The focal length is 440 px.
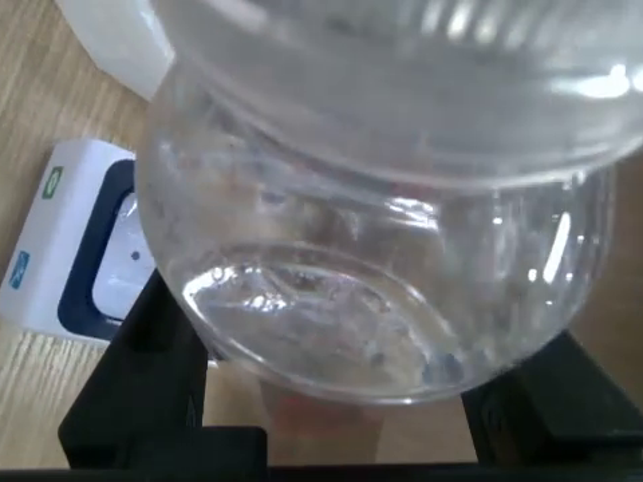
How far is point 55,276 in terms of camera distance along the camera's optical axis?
17.4 cm

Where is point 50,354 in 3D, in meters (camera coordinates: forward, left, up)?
(0.222, 0.147, -0.061)

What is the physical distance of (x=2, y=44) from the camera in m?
0.199

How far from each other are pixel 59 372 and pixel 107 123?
0.466ft

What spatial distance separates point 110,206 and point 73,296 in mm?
42

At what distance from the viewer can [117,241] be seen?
0.621ft

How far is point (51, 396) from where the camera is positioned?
22.4 cm

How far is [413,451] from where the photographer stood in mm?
420

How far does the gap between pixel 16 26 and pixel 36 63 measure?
0.019 meters

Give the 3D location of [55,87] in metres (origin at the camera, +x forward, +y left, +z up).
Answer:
(0.217, 0.141, 0.081)

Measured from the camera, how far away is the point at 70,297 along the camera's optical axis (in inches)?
6.96

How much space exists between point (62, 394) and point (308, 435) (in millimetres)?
212

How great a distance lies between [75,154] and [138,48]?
61mm

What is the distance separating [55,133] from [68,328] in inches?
4.31

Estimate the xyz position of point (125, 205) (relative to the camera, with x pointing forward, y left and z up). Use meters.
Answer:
(0.193, 0.091, 0.017)

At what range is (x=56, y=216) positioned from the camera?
178 millimetres

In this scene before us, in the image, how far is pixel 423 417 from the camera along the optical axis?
1.388ft

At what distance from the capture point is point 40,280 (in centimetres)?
17.2
